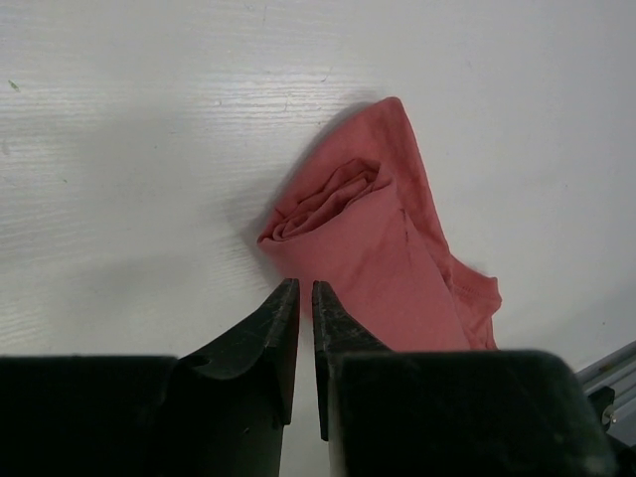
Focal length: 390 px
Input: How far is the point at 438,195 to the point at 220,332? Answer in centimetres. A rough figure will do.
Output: 19
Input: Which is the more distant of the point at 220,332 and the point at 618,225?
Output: point at 618,225
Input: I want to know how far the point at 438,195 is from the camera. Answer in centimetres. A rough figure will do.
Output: 30
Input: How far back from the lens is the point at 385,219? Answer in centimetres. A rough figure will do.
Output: 25
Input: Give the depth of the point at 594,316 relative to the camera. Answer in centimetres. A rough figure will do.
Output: 46
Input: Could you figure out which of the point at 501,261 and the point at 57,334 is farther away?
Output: point at 501,261
